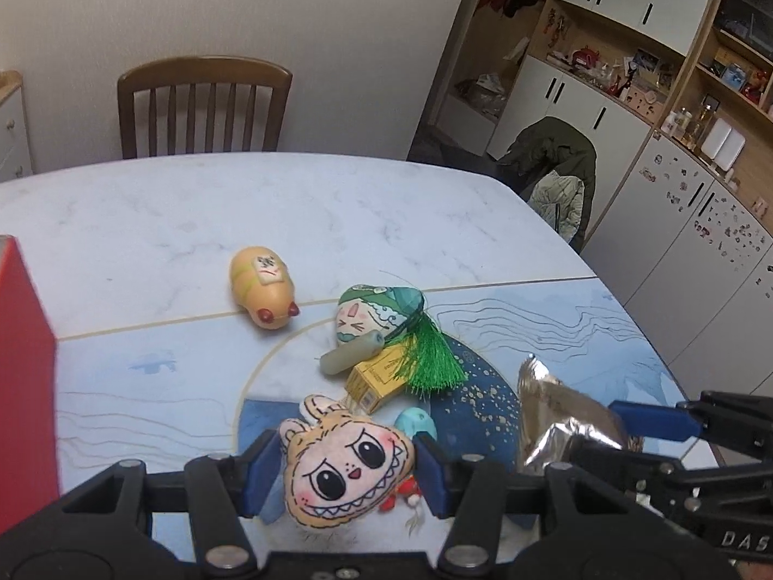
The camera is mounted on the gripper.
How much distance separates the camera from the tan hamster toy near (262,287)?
about 12 inches
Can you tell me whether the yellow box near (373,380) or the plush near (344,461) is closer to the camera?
the plush
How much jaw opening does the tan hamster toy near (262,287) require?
about 2 inches
